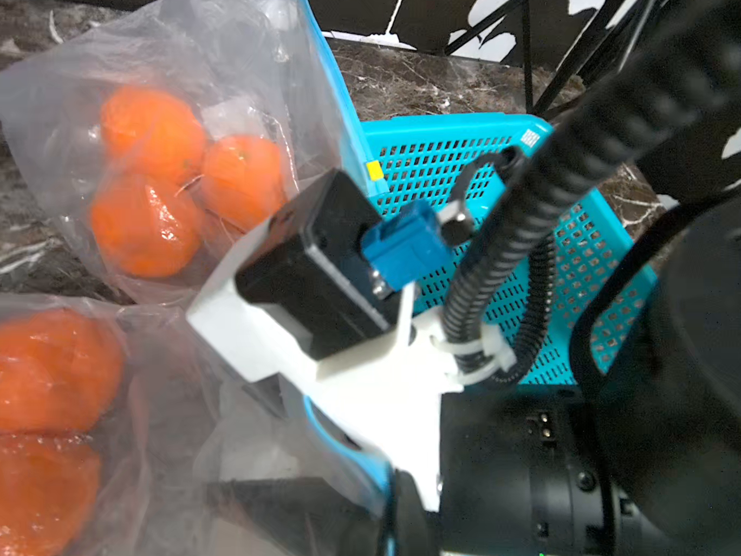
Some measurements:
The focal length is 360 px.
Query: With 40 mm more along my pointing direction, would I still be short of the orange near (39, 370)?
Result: Yes
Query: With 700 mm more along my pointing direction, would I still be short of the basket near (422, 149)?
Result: No
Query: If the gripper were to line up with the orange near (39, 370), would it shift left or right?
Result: I'd say left.
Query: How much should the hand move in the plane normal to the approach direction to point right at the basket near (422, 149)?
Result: You'd move 3.8 cm right and 3.7 cm up.
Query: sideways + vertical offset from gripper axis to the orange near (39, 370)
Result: Move 18.0 cm left and 3.8 cm down.
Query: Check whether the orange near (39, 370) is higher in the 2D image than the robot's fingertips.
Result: Yes.
